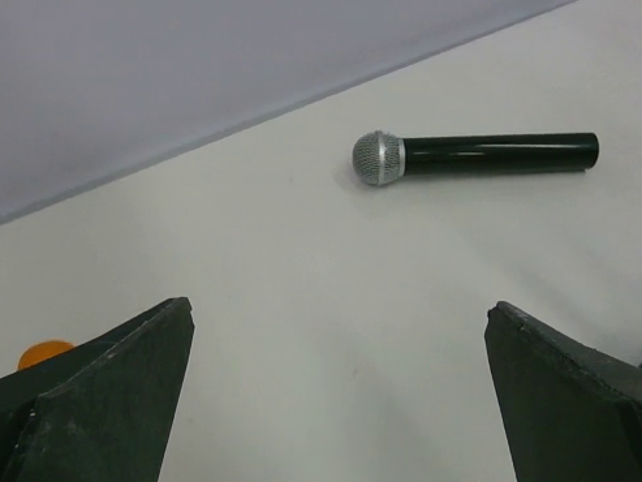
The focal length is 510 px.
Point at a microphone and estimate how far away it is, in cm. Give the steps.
Location: (384, 156)
Endpoints: (353, 158), (597, 158)
Span in the image = 597 - 353 = 244 px
True span: about 23.0 cm
Distance from the camera = focal length * true span / span in the image = 510 * 23.0 / 244 = 48.1 cm
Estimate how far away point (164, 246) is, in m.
0.464
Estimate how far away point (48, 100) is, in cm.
48.2
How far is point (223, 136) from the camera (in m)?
0.590
